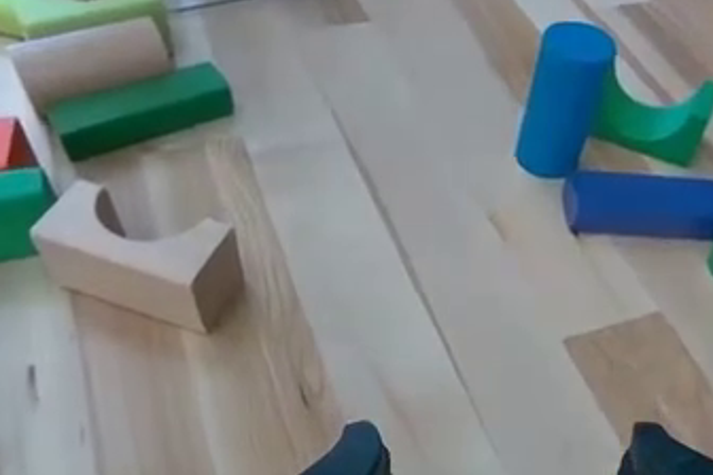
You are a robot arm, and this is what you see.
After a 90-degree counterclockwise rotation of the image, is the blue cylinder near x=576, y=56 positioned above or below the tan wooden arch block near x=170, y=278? Above.
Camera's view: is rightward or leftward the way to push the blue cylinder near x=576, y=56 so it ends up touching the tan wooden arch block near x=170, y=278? Leftward.
